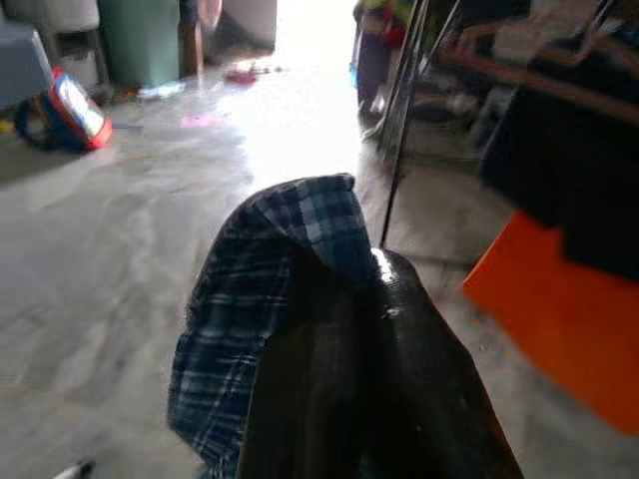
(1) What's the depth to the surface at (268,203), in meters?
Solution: 0.078 meters
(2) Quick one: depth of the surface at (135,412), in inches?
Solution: 32.0 inches
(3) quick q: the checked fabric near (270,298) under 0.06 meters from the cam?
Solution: no
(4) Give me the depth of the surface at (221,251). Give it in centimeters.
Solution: 10.0 centimeters
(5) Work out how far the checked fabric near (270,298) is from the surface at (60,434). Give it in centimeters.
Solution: 91.2 centimeters
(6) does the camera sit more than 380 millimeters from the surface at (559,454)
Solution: yes
